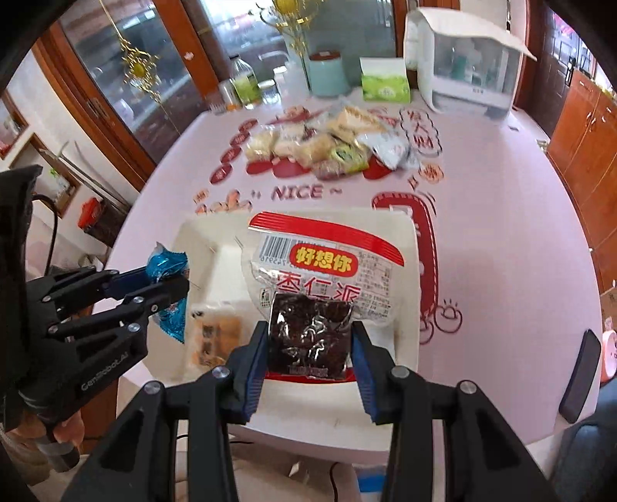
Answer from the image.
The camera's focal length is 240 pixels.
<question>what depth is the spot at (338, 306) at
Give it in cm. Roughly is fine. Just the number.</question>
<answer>10</answer>
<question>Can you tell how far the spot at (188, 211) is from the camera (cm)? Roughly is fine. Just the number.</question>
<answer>44</answer>
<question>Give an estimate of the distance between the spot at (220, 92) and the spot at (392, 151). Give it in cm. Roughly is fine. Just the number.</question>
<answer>60</answer>
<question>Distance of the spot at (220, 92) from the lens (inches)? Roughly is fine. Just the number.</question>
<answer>22</answer>
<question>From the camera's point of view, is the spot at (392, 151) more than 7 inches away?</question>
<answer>yes</answer>
